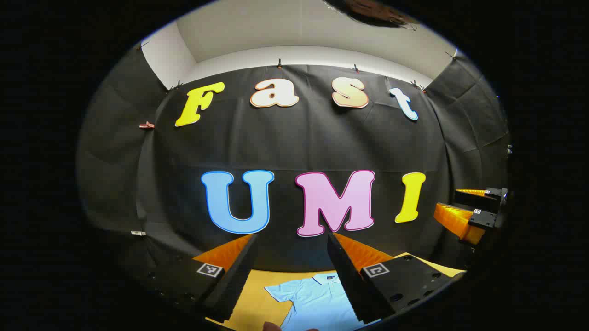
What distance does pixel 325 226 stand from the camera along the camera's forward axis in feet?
1.88

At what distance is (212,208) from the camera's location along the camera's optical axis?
1.853ft

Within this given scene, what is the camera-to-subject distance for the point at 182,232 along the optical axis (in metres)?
0.55

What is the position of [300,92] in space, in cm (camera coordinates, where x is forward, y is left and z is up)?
(63.7, -3.4, 42.3)

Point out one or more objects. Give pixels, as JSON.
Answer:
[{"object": "light blue shirt", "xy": [317, 299]}, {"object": "table", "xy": [250, 294]}]

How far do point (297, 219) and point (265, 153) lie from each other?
1.096ft

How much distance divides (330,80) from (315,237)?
2.921ft

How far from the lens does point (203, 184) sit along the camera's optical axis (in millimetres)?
574

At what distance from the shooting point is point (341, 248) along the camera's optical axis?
107 mm

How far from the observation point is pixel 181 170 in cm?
57.3

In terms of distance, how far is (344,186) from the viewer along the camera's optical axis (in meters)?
0.59

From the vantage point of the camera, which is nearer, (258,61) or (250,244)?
(250,244)

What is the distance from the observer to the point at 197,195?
1.866 feet

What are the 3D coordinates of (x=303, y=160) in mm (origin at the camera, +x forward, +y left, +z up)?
(598, -38, 35)

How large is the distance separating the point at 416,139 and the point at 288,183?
2.316 ft

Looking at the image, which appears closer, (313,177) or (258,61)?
(313,177)

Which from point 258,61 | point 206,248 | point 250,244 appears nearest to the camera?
point 250,244

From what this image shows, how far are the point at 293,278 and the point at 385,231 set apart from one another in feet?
1.71
